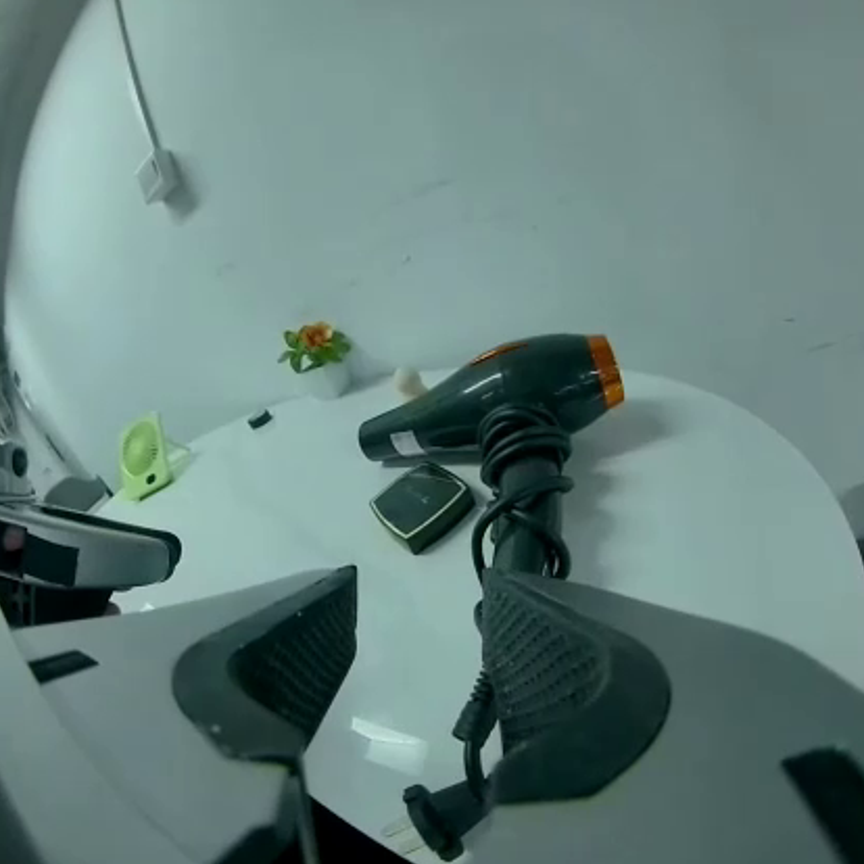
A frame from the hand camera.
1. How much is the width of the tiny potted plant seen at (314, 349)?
0.136 metres
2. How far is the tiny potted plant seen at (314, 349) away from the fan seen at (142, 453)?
0.454 metres
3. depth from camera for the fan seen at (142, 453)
0.542 metres
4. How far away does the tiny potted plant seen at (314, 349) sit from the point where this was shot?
0.514 metres
